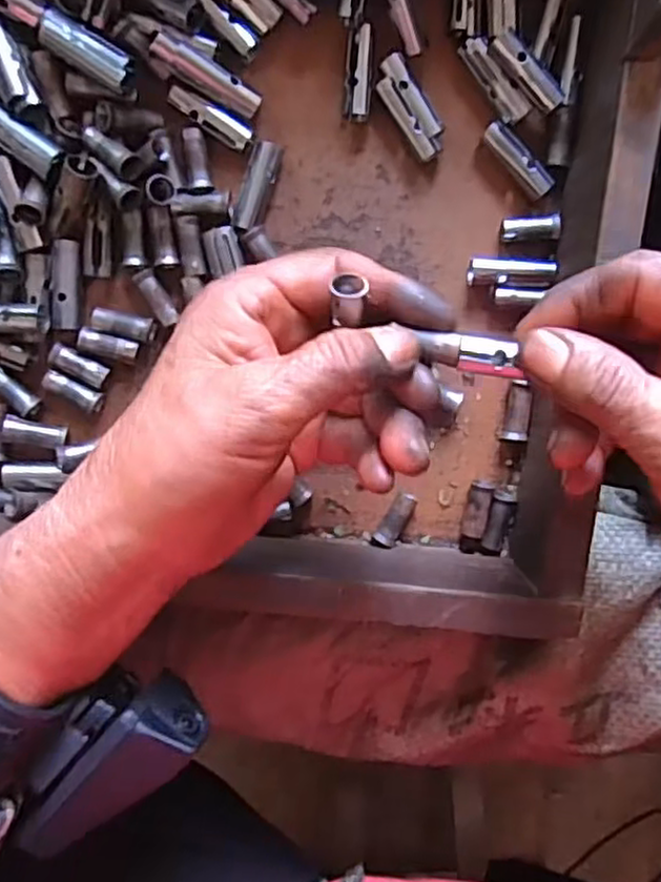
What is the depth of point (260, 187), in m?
0.305
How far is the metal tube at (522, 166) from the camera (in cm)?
31.6
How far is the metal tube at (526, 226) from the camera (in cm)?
32.0
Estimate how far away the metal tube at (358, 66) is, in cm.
30.6
